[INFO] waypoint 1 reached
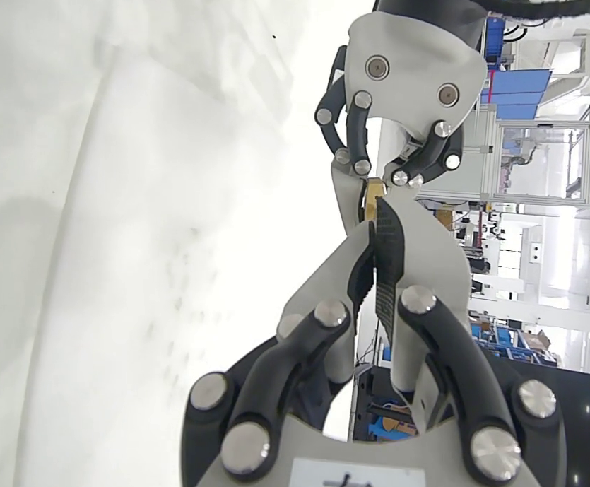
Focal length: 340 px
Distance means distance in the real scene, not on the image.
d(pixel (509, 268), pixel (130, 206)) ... 704 cm
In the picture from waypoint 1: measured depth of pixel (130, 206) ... 20 cm
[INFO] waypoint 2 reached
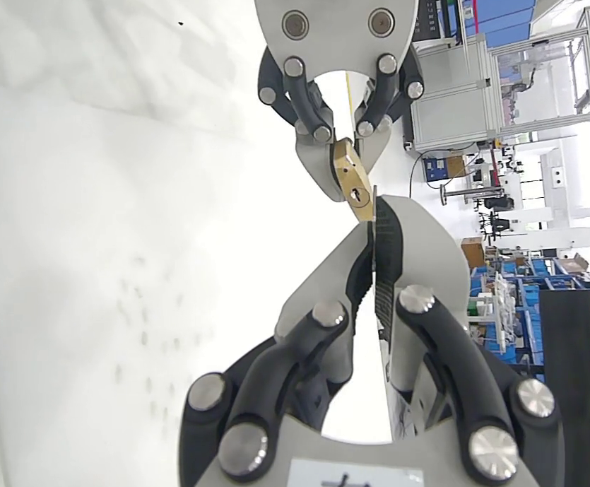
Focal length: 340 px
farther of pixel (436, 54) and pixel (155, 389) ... pixel (436, 54)
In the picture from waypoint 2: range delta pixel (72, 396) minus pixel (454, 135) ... -267 cm
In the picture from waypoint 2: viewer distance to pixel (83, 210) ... 20 cm
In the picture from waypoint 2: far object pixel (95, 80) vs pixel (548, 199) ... pixel (548, 199)
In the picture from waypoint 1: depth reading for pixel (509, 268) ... 585 cm
